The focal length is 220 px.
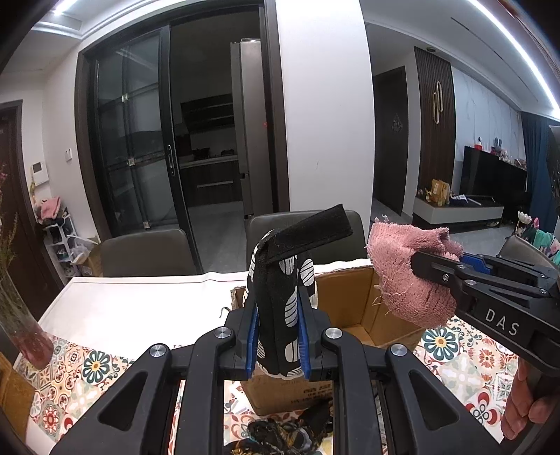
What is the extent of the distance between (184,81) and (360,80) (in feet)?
9.306

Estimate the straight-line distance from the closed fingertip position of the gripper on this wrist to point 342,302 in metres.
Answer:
0.253

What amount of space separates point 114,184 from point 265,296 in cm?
179.6

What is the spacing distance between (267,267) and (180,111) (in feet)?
12.012

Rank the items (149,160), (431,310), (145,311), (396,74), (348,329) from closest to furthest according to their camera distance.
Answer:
(431,310)
(348,329)
(145,311)
(149,160)
(396,74)

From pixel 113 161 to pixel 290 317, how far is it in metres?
1.777

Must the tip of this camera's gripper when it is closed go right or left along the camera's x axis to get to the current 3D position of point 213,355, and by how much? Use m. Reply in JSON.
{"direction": "left", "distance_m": 0.023}

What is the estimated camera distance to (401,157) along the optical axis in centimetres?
243.2

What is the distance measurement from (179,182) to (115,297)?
1.029 metres

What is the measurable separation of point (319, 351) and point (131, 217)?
1.813 m

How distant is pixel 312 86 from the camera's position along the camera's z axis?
103.8 centimetres

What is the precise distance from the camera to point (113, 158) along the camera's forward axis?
1.192m

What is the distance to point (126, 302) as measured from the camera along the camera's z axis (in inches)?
18.48

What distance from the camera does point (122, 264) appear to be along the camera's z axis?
0.586 m

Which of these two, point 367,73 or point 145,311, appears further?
point 367,73

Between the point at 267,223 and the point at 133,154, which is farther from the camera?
the point at 133,154

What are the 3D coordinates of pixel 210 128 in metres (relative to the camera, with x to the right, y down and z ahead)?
(-1.056, -1.723, 2.975)

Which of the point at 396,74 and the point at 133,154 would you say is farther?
the point at 396,74

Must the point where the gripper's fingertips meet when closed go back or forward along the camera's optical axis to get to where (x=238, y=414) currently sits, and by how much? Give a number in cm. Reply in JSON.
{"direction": "forward", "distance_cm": 11.3}

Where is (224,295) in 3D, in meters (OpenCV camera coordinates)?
(-0.130, 0.141, 0.502)

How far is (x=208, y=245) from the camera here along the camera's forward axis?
7.337 ft

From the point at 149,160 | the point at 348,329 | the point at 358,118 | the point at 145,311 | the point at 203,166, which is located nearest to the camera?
the point at 348,329

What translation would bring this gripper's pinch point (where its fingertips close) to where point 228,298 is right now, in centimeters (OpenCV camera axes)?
(-11.9, 11.0, 36.2)

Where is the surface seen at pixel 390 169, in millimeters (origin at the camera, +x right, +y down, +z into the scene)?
(1668, -1012, 2774)

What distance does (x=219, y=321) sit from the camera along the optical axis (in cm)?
42.9

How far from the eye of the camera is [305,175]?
1.295m

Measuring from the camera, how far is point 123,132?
3.665ft
